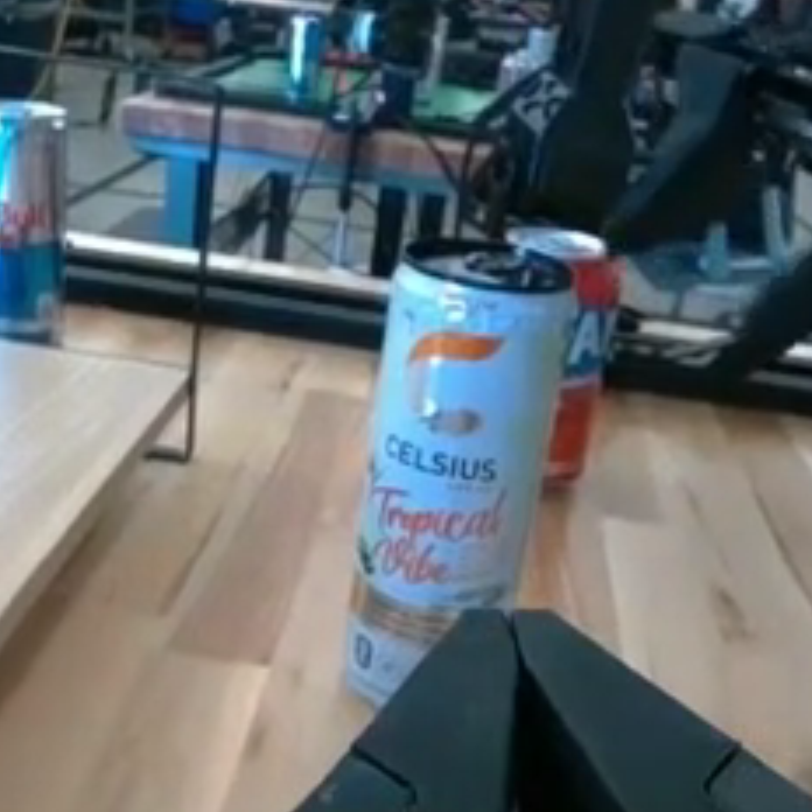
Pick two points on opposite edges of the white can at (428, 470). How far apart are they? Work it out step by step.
Real span: about 5.4 cm
Endpoints: (368, 459), (537, 492)
Apparent span = sqrt((537 - 368)^2 + (492 - 459)^2) = 172 px
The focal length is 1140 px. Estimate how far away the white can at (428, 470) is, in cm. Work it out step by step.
Depth = focal length * real span / apparent span = 1140 * 5.4 / 172 = 35.8 cm
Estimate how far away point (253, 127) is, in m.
1.854
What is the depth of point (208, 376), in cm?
68.2
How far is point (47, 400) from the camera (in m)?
0.493
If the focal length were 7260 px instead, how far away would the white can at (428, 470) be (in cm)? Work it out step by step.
Depth = focal length * real span / apparent span = 7260 * 5.4 / 172 = 227.9 cm
